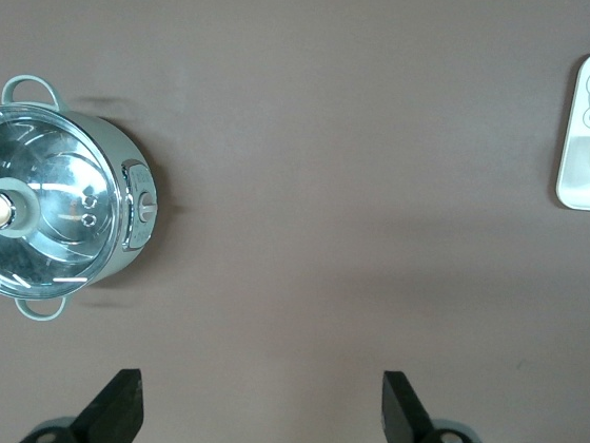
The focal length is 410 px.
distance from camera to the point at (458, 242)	624 millimeters.
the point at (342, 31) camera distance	589 millimeters.
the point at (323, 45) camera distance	592 millimeters.
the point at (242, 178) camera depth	620 millimeters.
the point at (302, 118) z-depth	606 millimeters.
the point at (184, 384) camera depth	666 millimeters.
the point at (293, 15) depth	588 millimeters.
